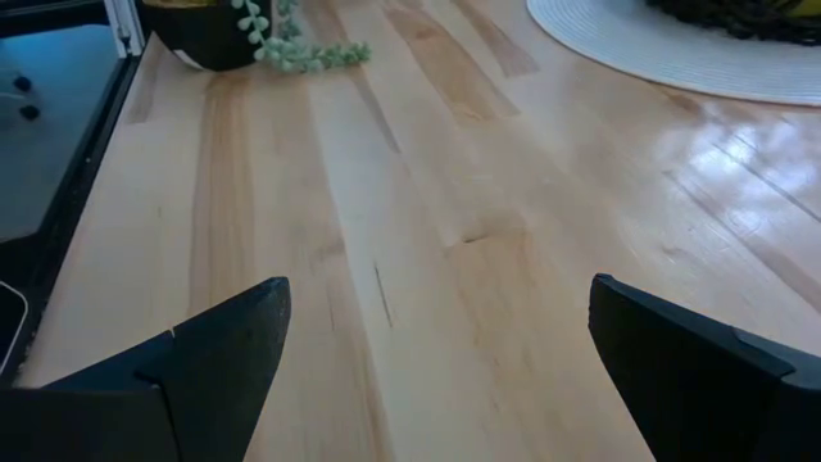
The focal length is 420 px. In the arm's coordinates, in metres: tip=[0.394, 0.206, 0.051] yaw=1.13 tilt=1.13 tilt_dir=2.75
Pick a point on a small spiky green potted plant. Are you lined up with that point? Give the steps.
Small spiky green potted plant: pixel (257, 46)
Spot straight below the gripper: (456, 399)
Offset right in the picture ≈ -0.136 m
Offset up in the picture ≈ 0.273 m
Picture right, in the arm's axes = (cos(yaw), sin(yaw)) = (cos(1.13), sin(1.13)) = (0.427, 0.904)
Picture up, in the arm's axes = (-sin(yaw), cos(yaw)) = (-0.904, 0.427)
Move = offset right · picture right + offset up · picture up = -0.136 · (0.427, 0.904) + 0.273 · (-0.904, 0.427) = (-0.305, -0.006) m
Target = tip + move = (0.394, 0.206) + (-0.305, -0.006) = (0.089, 0.200) m
Length of the move = √((-0.305)² + (-0.006)²) = 0.305 m
Lined up (within 0.02 m)? 0.305 ≥ 0.02, so no
